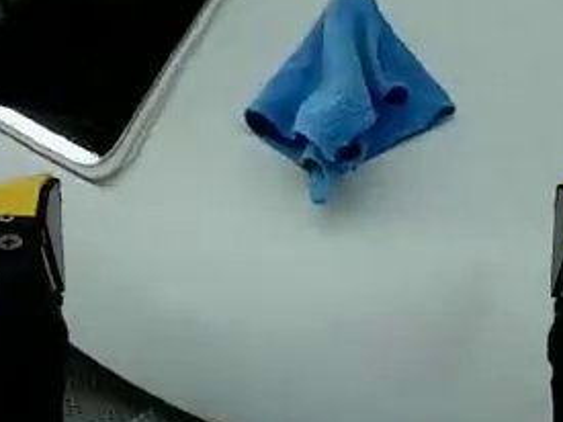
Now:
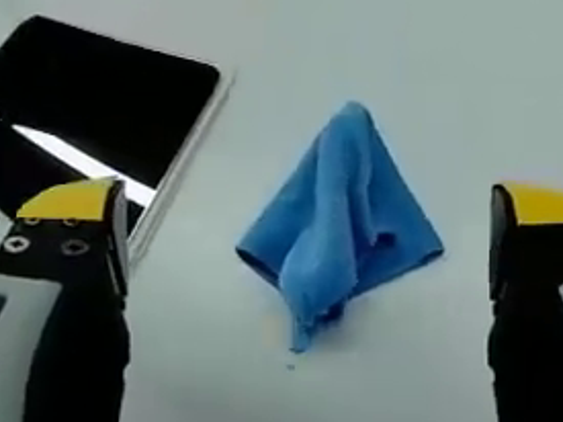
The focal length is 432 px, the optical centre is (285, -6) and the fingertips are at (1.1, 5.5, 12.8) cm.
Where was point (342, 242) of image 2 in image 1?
[359, 90]
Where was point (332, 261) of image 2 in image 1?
[350, 99]
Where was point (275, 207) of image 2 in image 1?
[284, 74]
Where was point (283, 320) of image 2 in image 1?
[297, 179]
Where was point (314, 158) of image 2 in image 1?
[320, 30]
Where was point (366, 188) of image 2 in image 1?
[375, 52]
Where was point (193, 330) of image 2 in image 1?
[200, 201]
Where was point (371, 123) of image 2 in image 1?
[374, 2]
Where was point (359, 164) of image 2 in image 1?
[366, 33]
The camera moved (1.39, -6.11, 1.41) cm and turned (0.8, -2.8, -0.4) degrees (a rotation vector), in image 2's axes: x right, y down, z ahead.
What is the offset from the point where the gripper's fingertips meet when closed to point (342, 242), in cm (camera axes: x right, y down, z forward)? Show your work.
Match in image 1: (359, 90)
Lens distortion: too large to triangulate
Depth by eye ≈ 15.5 cm
Right of the camera ≈ 2.4 cm
Down from the camera ≈ 10.2 cm
Offset = (right, down, depth) - fingertips = (2.4, 10.2, 15.5) - (1.1, 5.5, 12.8) = (1.3, 4.7, 2.7) cm
Is that point where the fingertips would close? no
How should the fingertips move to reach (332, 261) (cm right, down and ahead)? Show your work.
Match in image 1: (350, 99)
Lens distortion: too large to triangulate
Depth by eye ≈ 14.6 cm
Right of the camera ≈ 1.9 cm
Down from the camera ≈ 10.5 cm
Offset = (right, down, depth) - fingertips = (1.9, 10.5, 14.6) - (1.1, 5.5, 12.8) = (0.8, 5.0, 1.8) cm
Is that point where the fingertips would close? no
